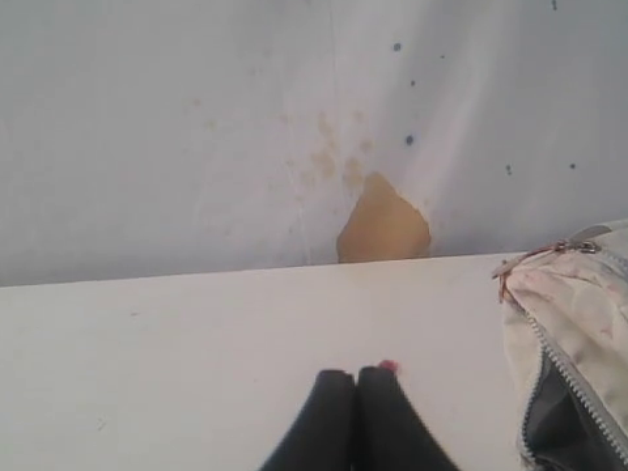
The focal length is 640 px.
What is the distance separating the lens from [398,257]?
0.81m

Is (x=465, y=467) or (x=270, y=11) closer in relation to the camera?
(x=465, y=467)

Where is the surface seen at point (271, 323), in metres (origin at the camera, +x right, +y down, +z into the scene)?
(-0.043, 0.090, 0.656)

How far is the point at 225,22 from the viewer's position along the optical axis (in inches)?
27.99

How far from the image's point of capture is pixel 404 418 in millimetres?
94

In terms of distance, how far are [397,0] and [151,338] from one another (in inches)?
17.19

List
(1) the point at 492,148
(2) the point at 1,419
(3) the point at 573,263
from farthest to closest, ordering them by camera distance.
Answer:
(1) the point at 492,148, (2) the point at 1,419, (3) the point at 573,263

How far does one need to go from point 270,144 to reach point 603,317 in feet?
1.62

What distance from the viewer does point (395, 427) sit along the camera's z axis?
9.1 centimetres

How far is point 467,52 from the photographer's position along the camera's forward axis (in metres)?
0.71

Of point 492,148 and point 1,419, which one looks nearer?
point 1,419

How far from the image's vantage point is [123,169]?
0.79m

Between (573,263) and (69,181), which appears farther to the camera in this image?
(69,181)

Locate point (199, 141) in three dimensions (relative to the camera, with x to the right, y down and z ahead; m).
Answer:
(-0.134, -0.110, 0.766)

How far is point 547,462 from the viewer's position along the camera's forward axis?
390mm

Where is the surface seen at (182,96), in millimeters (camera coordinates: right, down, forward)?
(-149, -159, 745)

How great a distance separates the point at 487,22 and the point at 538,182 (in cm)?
19.8

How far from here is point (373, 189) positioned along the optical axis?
0.78 m

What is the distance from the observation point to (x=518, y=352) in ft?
1.46

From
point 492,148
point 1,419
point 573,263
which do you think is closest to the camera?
point 573,263

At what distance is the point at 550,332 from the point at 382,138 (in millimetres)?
417

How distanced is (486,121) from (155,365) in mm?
448

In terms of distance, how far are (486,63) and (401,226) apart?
216 millimetres
